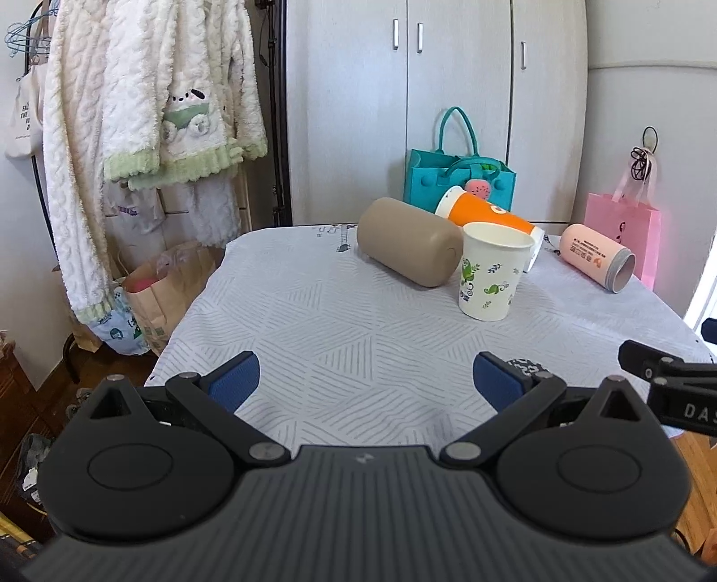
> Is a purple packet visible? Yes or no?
No
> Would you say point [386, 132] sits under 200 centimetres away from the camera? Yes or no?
Yes
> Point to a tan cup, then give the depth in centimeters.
[408, 240], 34 centimetres
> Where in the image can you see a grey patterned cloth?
[314, 323]
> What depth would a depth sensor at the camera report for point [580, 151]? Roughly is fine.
101 centimetres from the camera.
